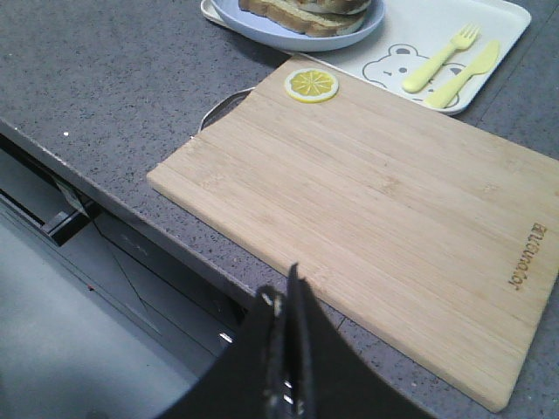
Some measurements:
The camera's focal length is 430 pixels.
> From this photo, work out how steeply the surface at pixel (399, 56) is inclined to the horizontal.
1°.
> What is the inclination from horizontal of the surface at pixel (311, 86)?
1°.
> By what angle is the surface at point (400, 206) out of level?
0°.
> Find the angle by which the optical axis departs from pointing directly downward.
36°.
